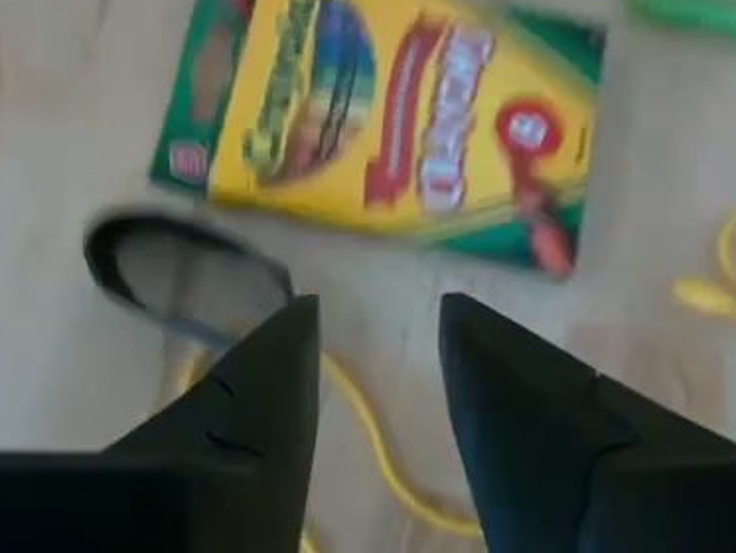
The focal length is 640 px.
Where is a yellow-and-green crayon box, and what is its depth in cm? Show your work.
Position in the image: (383, 111)
Edge pixels: (181, 61), (590, 150)
Size in the image = sqrt((590 - 181)^2 + (150 - 61)^2) = 419 px
True size: about 11.3 cm
Depth = focal length * true size / size in the image = 640 * 11.3 / 419 = 17.3 cm
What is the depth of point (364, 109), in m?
0.167
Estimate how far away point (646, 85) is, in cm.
18.3
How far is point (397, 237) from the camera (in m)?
0.163
